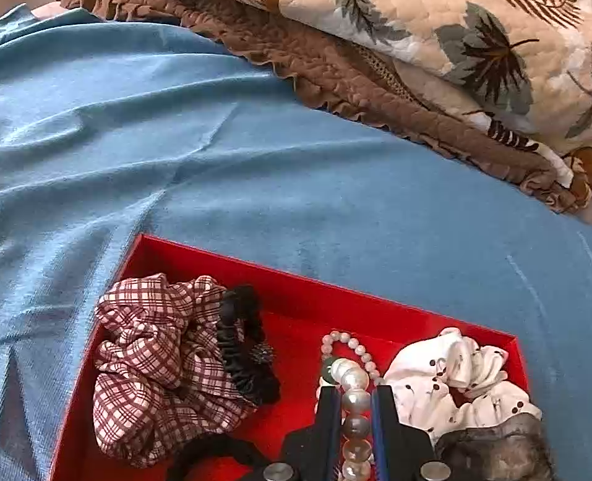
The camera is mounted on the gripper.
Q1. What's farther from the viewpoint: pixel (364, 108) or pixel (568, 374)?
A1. pixel (364, 108)

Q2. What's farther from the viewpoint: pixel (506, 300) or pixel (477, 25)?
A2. pixel (477, 25)

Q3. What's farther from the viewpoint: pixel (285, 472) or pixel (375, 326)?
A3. pixel (375, 326)

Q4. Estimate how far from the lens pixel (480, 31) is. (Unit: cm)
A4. 33.5 centimetres

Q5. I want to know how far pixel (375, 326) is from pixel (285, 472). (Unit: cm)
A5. 14.8 centimetres

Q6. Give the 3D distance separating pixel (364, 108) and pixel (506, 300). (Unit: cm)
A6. 27.3 centimetres

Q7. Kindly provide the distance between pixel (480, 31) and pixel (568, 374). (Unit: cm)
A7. 36.2 centimetres

